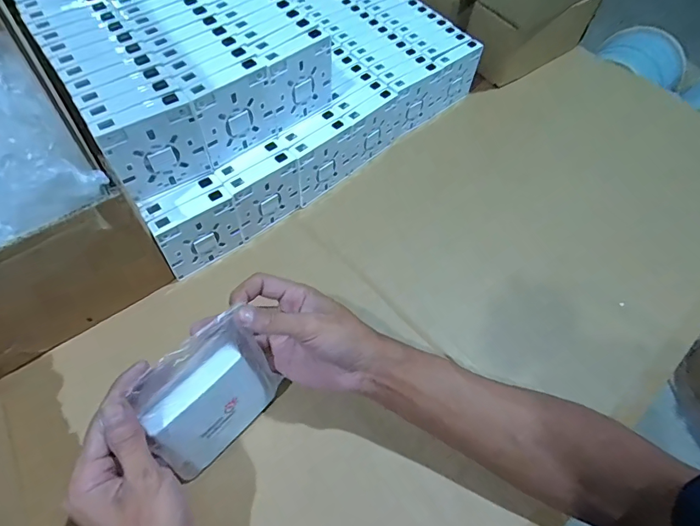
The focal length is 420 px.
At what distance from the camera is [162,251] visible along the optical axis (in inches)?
16.87

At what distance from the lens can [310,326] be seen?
1.081ft

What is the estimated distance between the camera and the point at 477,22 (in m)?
0.659

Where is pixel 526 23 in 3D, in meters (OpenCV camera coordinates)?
(0.252, -0.341, 0.597)

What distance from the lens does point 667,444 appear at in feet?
3.830

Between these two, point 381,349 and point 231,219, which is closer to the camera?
point 381,349

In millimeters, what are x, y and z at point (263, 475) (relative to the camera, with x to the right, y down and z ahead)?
(-77, 189, 375)

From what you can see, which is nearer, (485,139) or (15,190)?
(15,190)

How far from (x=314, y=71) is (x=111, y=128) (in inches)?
8.71

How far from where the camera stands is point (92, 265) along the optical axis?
0.377m

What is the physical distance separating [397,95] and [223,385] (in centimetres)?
41.0

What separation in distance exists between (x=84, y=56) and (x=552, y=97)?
33.44 inches

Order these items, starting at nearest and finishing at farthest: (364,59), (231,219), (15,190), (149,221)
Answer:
(15,190)
(149,221)
(231,219)
(364,59)

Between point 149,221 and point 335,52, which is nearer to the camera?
point 149,221

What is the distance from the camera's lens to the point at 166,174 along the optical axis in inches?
16.57

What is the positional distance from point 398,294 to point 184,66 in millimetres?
322

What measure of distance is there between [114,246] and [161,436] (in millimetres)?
173

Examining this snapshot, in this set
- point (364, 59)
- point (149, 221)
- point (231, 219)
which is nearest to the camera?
point (149, 221)

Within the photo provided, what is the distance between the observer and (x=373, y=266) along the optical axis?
508 mm

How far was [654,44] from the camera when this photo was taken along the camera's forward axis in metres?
1.384

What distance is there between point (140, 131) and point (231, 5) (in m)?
0.200

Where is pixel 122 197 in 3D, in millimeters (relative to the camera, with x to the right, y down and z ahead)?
(-190, -54, 351)

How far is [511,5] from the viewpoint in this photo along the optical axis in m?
0.598
